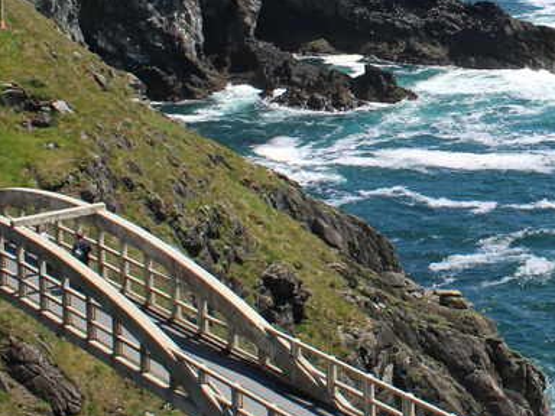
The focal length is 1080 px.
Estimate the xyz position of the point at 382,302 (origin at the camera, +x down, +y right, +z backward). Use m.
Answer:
(4.05, 4.47, -46.38)

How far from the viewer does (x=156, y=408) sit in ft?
109

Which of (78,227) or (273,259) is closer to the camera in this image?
(78,227)

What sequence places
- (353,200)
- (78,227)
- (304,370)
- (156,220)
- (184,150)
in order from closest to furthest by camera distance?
(304,370)
(78,227)
(156,220)
(184,150)
(353,200)

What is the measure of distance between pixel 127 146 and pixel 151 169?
1.74m

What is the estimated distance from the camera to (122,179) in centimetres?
4461

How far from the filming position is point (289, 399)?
2439 cm

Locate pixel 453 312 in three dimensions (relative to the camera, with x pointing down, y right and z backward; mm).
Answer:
(4730, 7906, -49048)

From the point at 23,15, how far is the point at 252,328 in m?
39.6

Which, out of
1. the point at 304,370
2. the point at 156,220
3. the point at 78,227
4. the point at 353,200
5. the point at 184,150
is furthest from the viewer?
the point at 353,200

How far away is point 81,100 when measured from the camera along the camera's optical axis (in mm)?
49352

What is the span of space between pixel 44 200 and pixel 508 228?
46453 millimetres

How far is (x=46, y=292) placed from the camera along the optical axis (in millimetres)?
27319

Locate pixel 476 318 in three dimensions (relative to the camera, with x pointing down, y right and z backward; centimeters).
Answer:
(506, 907, -4979)

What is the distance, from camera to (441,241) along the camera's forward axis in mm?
68808

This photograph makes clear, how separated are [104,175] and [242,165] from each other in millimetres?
12161

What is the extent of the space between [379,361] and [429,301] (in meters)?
11.3

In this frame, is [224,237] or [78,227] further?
[224,237]

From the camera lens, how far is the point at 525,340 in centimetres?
5617

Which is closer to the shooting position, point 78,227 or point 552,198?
point 78,227

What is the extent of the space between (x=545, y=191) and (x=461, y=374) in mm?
37199

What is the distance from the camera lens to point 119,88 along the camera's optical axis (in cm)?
5587

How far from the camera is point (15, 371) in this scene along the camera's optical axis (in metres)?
32.5
